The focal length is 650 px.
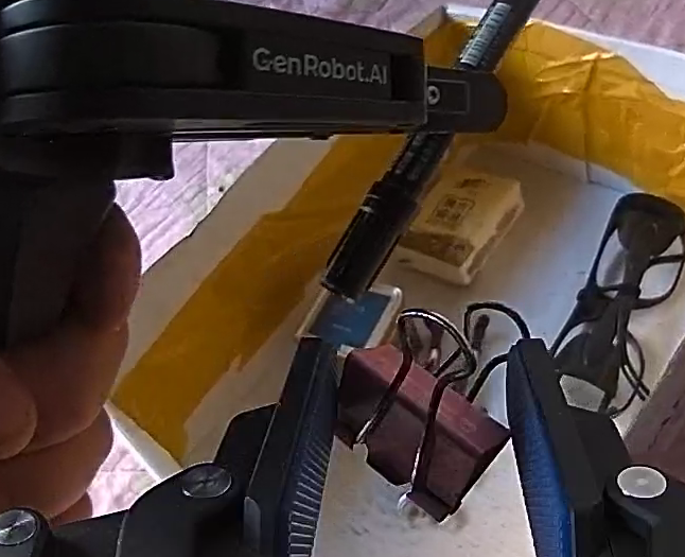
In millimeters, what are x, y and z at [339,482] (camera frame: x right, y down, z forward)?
(-3, 109, 339)

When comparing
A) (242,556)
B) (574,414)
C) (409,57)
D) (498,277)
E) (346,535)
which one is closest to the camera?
(242,556)

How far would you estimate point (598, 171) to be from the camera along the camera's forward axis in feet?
1.293

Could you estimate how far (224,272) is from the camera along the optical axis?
0.347 metres

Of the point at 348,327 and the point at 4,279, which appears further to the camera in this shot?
the point at 348,327

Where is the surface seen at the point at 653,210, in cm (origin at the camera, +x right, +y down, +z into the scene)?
(17.8, -3.6, 34.5)

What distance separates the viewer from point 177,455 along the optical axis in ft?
1.176

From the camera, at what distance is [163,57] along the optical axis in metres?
0.087

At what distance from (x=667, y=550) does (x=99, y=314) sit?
110 mm

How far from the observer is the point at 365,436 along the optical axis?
128mm

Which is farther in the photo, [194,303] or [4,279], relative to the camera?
[194,303]

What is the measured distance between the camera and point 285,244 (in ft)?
1.219

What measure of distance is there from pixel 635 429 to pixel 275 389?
0.246 m

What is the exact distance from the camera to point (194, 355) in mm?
352

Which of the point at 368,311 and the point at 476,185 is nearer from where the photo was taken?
the point at 368,311

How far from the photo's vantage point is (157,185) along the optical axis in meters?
0.566

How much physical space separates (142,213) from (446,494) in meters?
0.474

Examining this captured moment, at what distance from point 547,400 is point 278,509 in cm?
4.6

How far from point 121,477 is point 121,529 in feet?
1.114

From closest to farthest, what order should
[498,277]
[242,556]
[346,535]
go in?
[242,556] < [346,535] < [498,277]

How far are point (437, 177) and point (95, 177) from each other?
348 millimetres

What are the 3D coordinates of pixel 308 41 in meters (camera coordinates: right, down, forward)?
(-0.006, -0.038, 0.101)

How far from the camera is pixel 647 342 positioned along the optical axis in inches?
12.81
